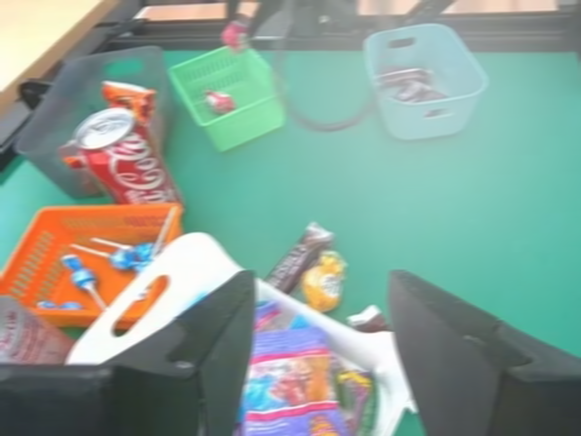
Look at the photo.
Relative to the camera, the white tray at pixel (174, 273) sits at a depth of 12.0in.
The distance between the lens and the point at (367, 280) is 13.8in.
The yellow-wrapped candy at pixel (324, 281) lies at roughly 12.3in from the camera.
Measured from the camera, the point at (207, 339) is 2.6in away.
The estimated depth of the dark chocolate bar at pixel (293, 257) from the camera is 14.0in.
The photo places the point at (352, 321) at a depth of 12.3in.
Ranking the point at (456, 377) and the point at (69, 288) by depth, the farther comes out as the point at (69, 288).
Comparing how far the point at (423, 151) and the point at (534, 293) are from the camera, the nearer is the point at (534, 293).
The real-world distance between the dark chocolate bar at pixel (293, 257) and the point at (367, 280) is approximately 2.7in.
